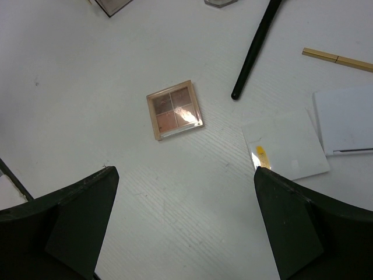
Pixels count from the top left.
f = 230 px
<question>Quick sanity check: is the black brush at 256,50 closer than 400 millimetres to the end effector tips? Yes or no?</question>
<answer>yes</answer>
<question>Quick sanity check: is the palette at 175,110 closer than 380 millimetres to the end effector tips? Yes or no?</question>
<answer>yes</answer>
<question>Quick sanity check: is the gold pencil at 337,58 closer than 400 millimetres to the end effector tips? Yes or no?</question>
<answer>yes</answer>
